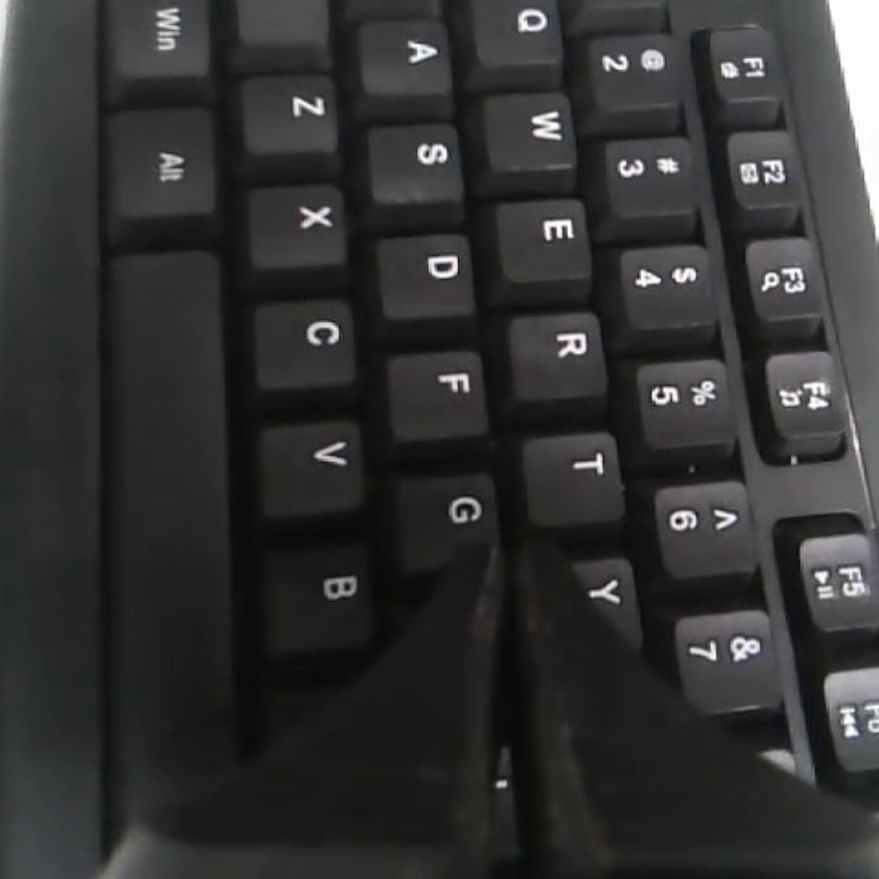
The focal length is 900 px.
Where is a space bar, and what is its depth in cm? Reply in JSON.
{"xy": [171, 694], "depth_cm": 12.3}
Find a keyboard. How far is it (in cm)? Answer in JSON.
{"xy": [370, 288], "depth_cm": 13.9}
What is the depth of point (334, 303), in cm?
13.7
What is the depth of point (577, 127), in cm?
14.9
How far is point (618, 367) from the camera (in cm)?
14.0
